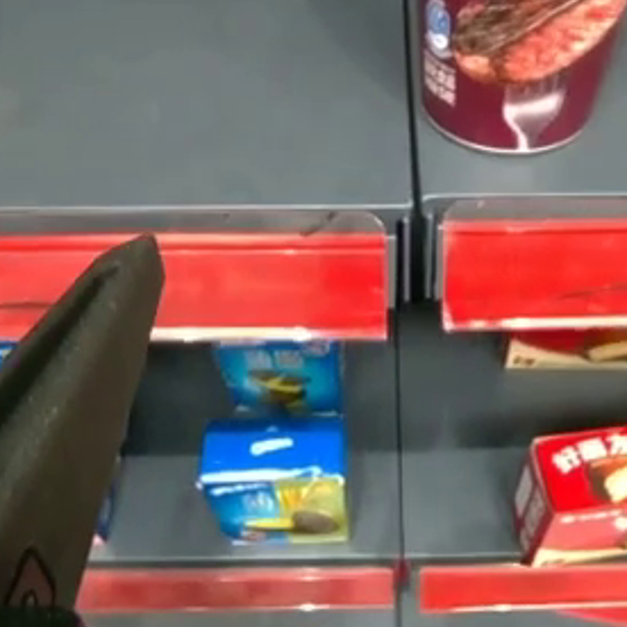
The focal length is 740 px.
[request] Exceeds 9 inches in width: the blue box near (273,460)?
(A) No
(B) Yes
[reply] A
[request] What depth does the camera see the blue box near (273,460) at?
(A) 43.3 inches
(B) 19.7 inches
[reply] B
